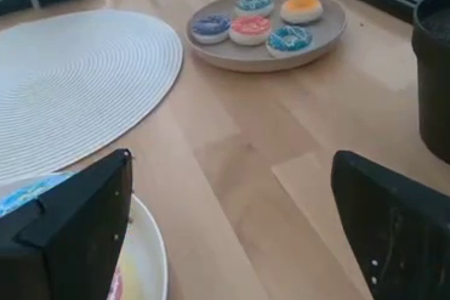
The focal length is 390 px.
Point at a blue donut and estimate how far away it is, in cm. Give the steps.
Position in the image: (291, 38)
Edge pixels: (269, 38), (311, 38)
Span in pixels = 311 - 269 = 42 px
True span ~ 4.3 cm
Depth = focal length * true span / span in pixels = 390 * 4.3 / 42 = 39.9 cm
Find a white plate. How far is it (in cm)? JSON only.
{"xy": [142, 245], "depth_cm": 24.7}
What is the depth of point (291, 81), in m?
0.391
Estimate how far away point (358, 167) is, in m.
0.096
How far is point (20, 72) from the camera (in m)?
0.493
